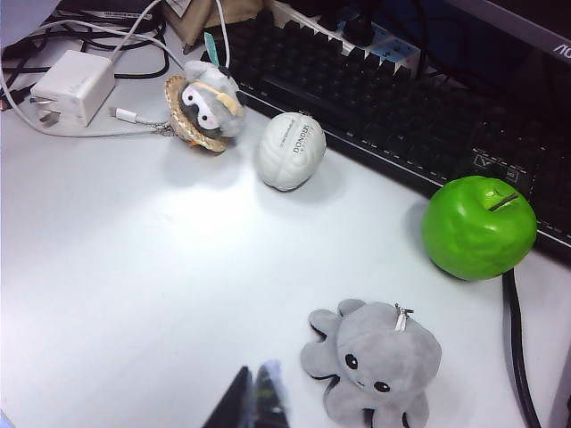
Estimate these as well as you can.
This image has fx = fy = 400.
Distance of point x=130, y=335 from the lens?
0.258 m
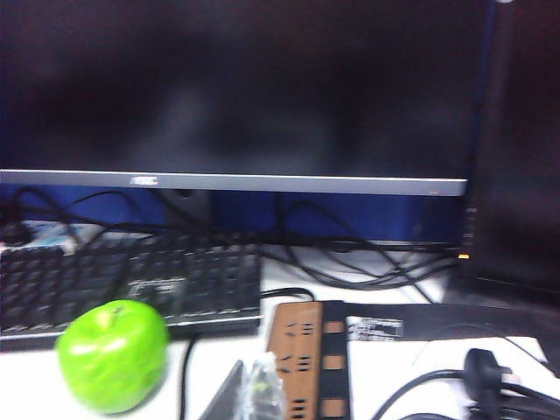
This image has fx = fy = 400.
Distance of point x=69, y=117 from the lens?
0.400 m
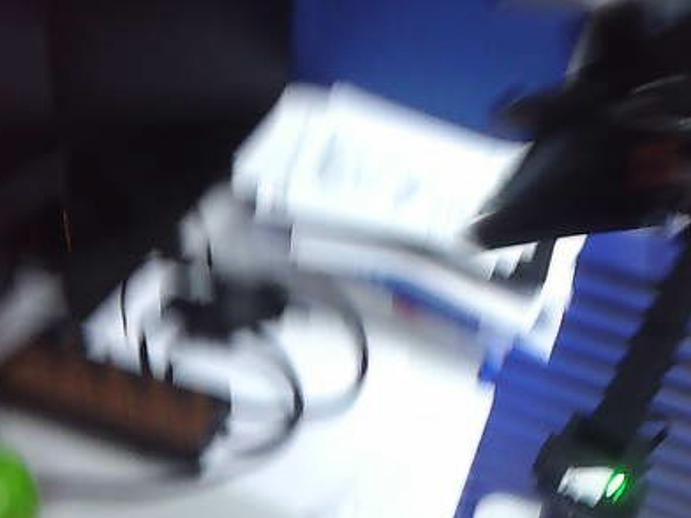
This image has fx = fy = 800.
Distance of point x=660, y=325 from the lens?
0.594 m
